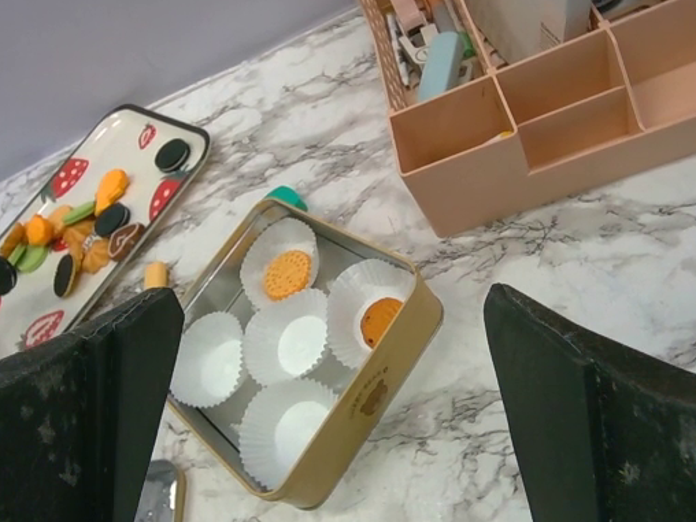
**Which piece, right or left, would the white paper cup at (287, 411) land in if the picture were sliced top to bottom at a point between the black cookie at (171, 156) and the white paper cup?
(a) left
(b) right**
(b) right

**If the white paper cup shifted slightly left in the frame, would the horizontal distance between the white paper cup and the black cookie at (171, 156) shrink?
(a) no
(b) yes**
(b) yes

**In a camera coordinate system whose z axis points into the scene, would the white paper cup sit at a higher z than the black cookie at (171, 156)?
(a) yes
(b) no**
(b) no

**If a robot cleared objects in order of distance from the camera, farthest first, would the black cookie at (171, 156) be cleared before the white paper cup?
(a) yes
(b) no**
(a) yes

